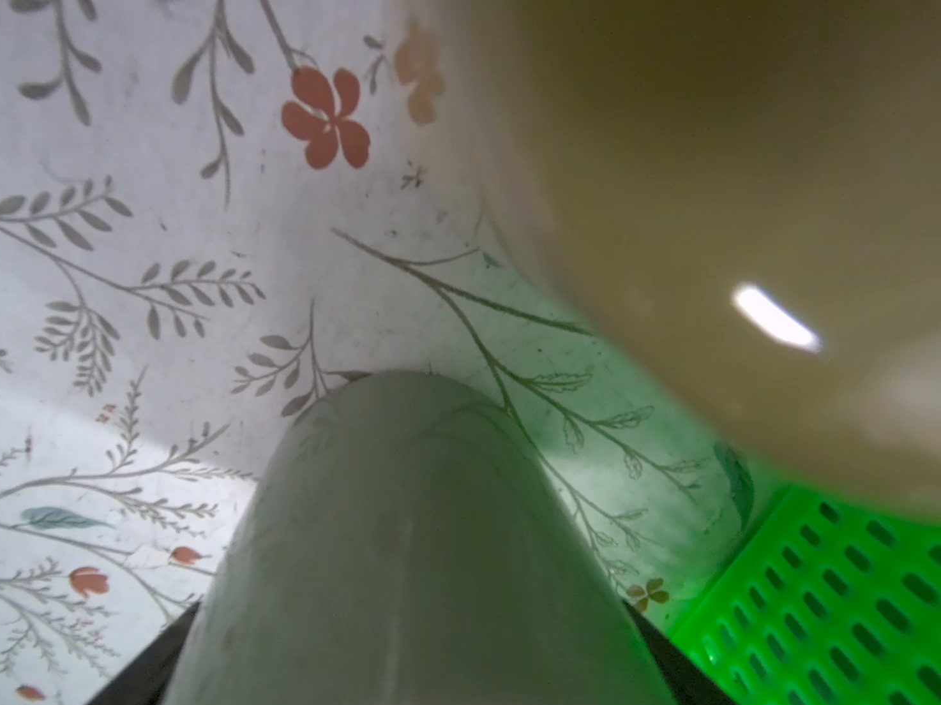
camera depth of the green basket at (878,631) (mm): 91
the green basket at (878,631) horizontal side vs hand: right
